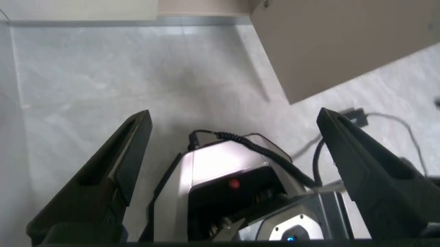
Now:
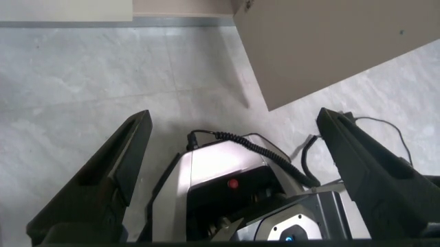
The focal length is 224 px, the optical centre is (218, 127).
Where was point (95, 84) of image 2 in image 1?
[119, 81]
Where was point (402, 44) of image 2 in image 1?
[424, 40]
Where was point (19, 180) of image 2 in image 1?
[51, 172]
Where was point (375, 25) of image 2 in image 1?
[397, 23]
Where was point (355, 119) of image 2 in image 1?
[365, 115]
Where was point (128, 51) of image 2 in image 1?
[150, 49]
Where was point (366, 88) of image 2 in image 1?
[376, 85]
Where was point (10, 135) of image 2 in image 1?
[42, 129]
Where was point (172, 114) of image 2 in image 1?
[191, 110]
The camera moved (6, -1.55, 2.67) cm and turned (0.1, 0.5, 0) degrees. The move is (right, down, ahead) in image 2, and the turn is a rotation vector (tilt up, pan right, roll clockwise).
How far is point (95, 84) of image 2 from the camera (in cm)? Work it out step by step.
Match in image 1: (119, 81)
Lens distortion: small
With the camera's turn undone = (119, 81) rotated by (-0.1, -0.5, 0) degrees = (117, 81)
Parallax in x = 117 - 95 = 22 px
Pixels from centre = 117 - 218 = -101 px
Depth = (focal length * move right - pixels from centre * move ahead) / parallax = (224 * 6 - (-101) * 2.67) / 22 = (1344 - (-269.67)) / 22 = 1613.67 / 22 = 73.3 cm
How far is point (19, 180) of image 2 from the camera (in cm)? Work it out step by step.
Match in image 1: (51, 172)
Lens distortion: small
With the camera's turn undone = (51, 172) rotated by (-0.1, -0.5, 0) degrees = (48, 173)
Parallax in x = 48 - 19 = 29 px
Pixels from centre = 48 - 218 = -170 px
Depth = (focal length * move right - pixels from centre * move ahead) / parallax = (224 * 6 - (-170) * 2.67) / 29 = (1344 - (-453.9)) / 29 = 1797.9 / 29 = 62.0 cm
